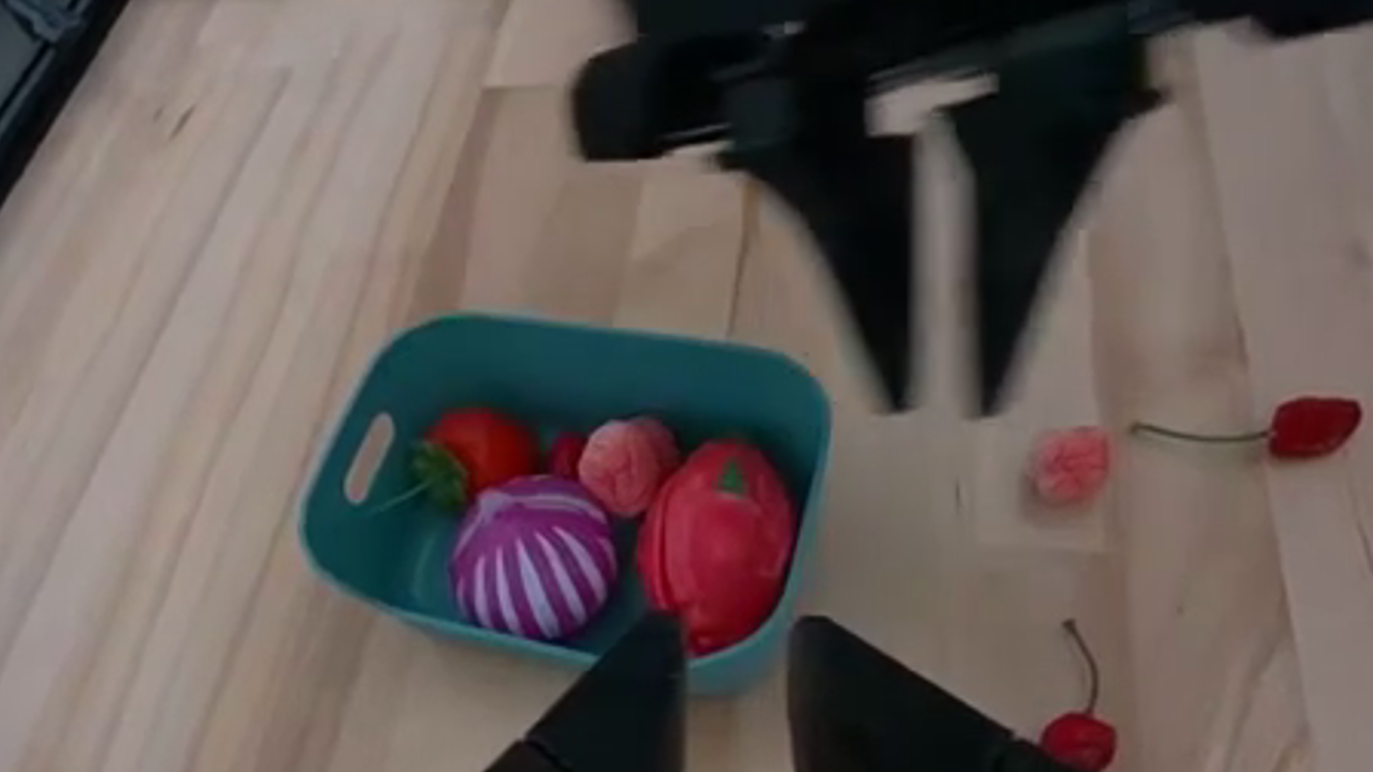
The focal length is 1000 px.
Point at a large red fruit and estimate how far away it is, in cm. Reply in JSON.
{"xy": [718, 537], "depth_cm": 29.4}
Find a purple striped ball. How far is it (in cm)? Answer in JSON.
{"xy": [537, 559], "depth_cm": 30.6}
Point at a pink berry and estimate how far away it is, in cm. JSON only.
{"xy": [629, 464], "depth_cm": 32.7}
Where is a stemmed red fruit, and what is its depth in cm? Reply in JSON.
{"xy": [1316, 424], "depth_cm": 32.3}
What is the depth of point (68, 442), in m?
0.419
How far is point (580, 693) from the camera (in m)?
0.084
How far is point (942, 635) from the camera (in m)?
0.318
